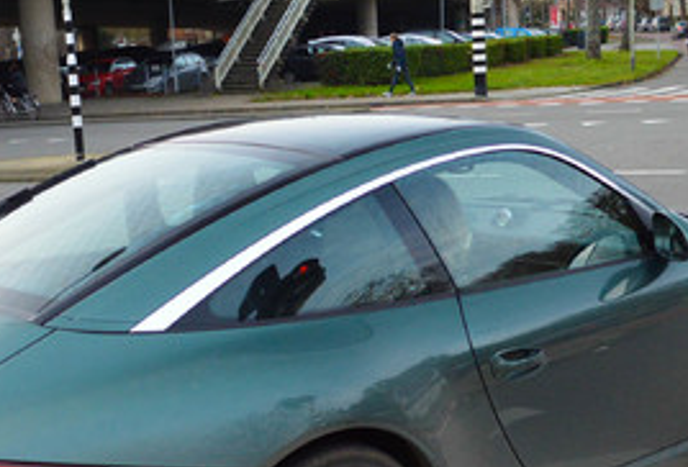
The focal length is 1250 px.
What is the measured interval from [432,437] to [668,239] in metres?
1.38

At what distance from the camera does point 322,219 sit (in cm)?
357

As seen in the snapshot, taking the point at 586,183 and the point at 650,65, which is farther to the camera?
the point at 650,65

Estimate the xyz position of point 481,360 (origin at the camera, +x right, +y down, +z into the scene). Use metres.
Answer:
(0.39, 0.37, 3.61)

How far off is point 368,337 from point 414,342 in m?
0.16

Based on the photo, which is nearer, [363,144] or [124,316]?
[124,316]

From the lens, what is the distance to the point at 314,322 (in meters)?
3.34

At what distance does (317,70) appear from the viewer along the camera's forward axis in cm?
4228

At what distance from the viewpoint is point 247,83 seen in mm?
43641

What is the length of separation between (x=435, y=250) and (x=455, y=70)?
40634mm

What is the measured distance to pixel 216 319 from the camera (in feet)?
10.6

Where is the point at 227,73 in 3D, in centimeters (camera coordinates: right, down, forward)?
(-408, -555, 4394)

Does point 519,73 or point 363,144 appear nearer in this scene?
point 363,144

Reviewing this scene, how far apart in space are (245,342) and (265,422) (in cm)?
24

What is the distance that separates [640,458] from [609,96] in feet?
93.8

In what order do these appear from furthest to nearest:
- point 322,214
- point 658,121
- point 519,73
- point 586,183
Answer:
point 519,73 → point 658,121 → point 586,183 → point 322,214

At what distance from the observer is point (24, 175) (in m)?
19.4

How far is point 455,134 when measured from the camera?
4139 millimetres

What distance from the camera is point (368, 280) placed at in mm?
3543

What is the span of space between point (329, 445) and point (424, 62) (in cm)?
3880

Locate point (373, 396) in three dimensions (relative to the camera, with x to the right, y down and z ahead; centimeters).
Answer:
(8, 43, 328)

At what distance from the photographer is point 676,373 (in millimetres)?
4293

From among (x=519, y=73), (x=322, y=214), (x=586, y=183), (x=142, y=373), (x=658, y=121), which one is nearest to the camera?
(x=142, y=373)
